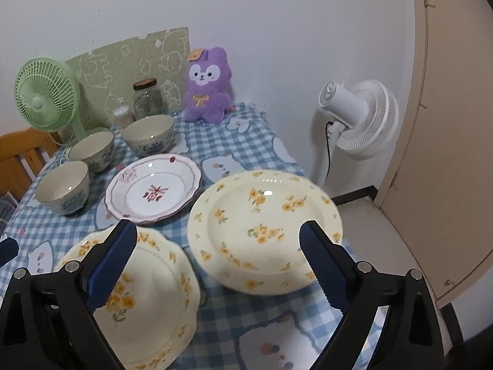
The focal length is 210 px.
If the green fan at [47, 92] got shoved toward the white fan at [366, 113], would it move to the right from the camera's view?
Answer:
yes
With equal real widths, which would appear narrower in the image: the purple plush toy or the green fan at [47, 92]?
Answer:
the purple plush toy
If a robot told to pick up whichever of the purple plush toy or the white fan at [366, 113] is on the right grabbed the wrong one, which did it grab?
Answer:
the purple plush toy
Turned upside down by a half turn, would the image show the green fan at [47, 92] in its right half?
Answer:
yes
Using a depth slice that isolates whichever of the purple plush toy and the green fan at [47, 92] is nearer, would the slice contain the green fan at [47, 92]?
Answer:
yes
